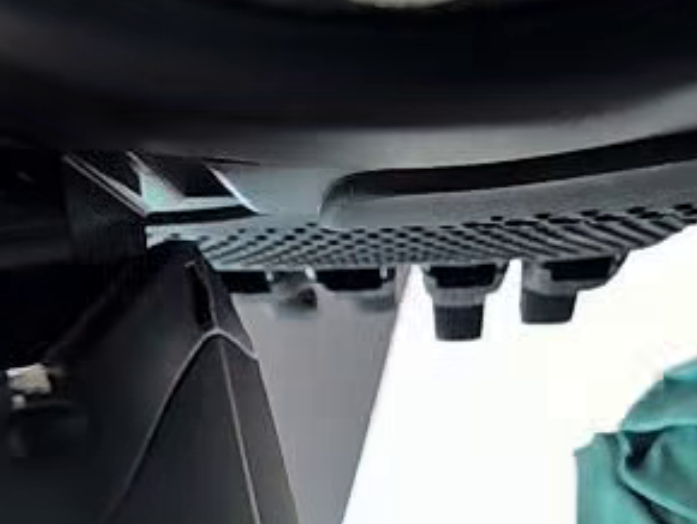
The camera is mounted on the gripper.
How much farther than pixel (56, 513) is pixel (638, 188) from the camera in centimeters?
Just about 2.2 centimeters.
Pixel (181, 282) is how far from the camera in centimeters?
Approximately 6.7 centimeters.
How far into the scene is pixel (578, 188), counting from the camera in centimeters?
The depth is 7.1 centimeters.
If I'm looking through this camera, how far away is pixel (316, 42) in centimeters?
Approximately 5.4 centimeters.
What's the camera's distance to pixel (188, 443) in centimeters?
Maybe 6.2 centimeters.
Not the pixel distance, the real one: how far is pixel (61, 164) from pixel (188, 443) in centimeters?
Approximately 2.6 centimeters.
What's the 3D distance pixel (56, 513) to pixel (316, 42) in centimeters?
Estimated: 3.9 centimeters.
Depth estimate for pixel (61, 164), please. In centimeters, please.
6.3 centimeters.
